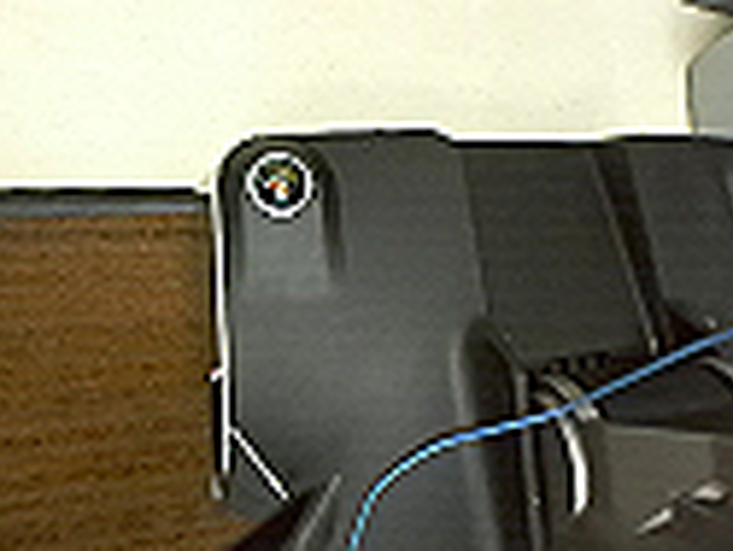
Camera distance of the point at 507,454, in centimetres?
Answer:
40.4 centimetres
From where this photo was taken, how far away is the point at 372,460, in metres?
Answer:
0.420 metres
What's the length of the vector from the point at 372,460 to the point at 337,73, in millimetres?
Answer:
572 millimetres
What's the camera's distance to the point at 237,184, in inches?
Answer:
17.8 inches
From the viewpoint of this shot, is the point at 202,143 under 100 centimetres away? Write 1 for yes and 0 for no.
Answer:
1
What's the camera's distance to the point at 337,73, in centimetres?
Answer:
78.2 centimetres
